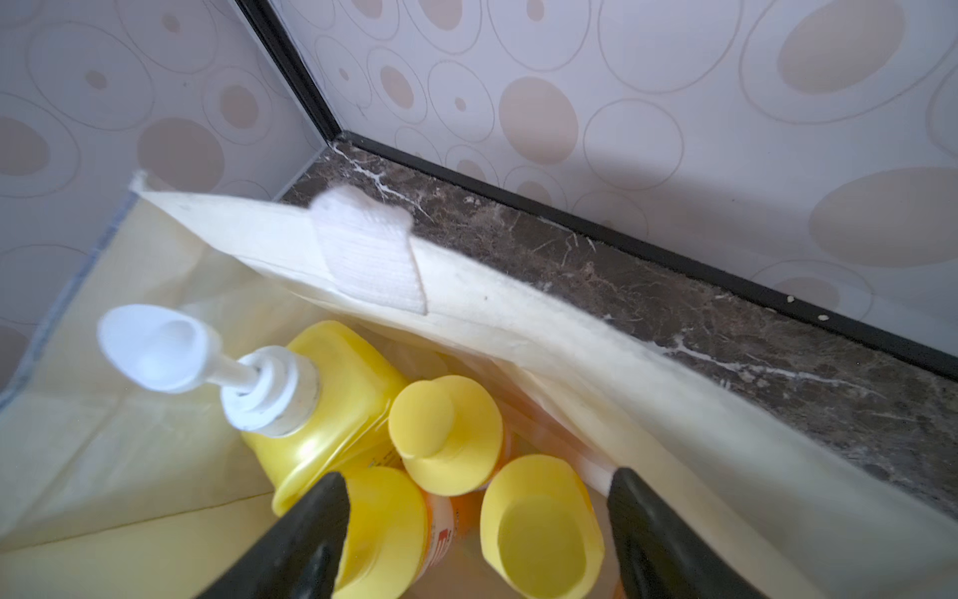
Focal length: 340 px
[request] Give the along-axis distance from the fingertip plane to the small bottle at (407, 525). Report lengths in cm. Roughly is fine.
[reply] Still 3 cm.
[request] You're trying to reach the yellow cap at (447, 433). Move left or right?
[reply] Pretty sure it's left.
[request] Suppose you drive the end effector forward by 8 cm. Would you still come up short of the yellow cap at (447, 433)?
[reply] No.
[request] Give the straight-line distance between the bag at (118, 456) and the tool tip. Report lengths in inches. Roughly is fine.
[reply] That's about 6 in.
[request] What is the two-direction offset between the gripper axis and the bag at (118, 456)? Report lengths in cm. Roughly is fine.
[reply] To line the gripper up with the bag at (118, 456) in its own frame, it should move 15 cm to the left and 3 cm down.
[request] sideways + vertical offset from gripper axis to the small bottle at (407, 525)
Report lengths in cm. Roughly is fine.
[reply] The gripper should go 3 cm to the left and 6 cm down.
